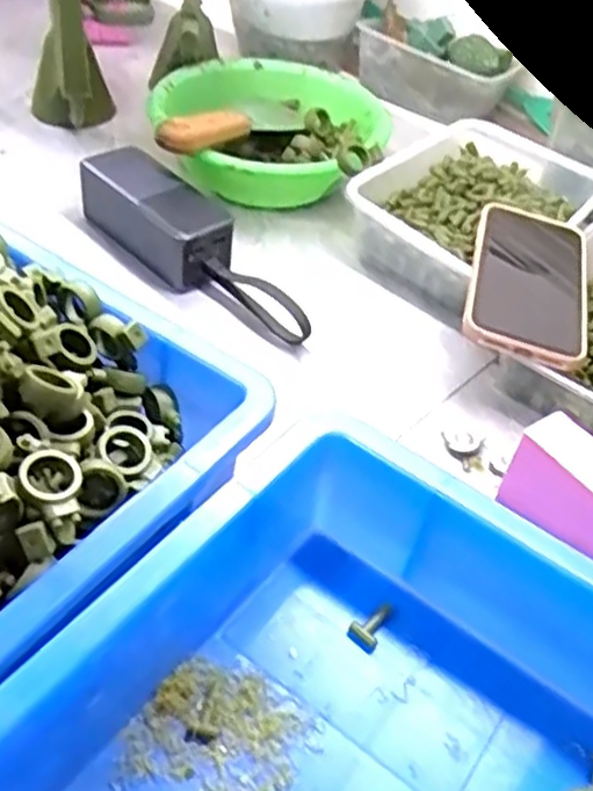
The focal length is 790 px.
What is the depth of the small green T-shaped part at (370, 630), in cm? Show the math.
Edges: (388, 604), (365, 652)
Actual span ~ 2.7 cm
Apparent span = sqrt((388 - 365)**2 + (652 - 604)**2) = 53 px
Depth = focal length * actual span / apparent span = 790 * 2.7 / 53 = 40.2 cm
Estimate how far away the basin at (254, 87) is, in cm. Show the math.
Edges: (145, 108), (388, 142)
Actual span ~ 21.5 cm
Apparent span = sqrt((388 - 145)**2 + (142 - 108)**2) = 245 px
Depth = focal length * actual span / apparent span = 790 * 21.5 / 245 = 69.3 cm
